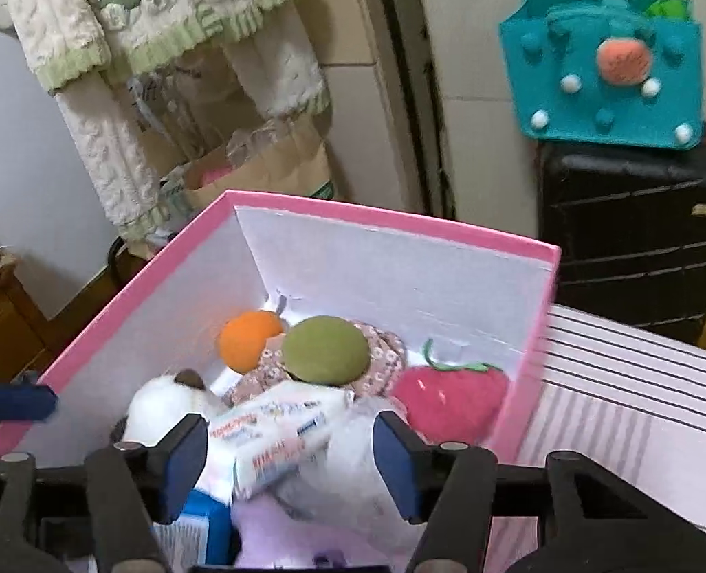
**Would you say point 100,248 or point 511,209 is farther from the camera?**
point 100,248

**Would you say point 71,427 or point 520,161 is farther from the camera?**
point 520,161

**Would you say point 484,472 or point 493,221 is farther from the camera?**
point 493,221

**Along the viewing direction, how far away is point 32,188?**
1.215 meters

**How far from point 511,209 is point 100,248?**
1.193 meters

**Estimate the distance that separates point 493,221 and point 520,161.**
0.174 meters

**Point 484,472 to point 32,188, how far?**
1.483 meters

